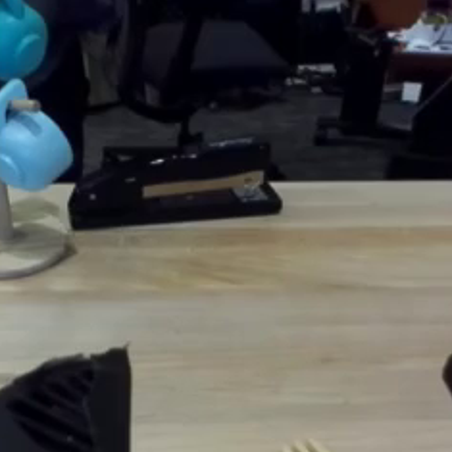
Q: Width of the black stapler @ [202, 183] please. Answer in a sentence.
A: Measured across, the black stapler @ [202, 183] comes to 5.4 centimeters.
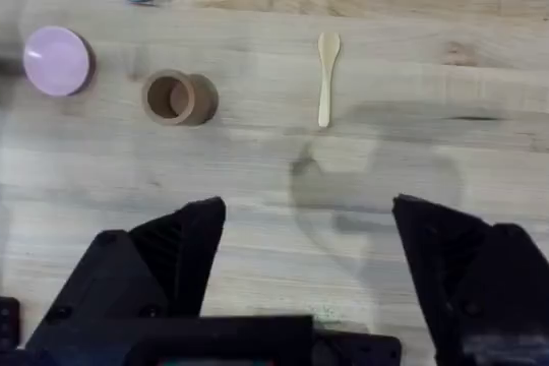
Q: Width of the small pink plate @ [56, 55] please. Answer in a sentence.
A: Measured across, the small pink plate @ [56, 55] comes to 8.1 centimeters.
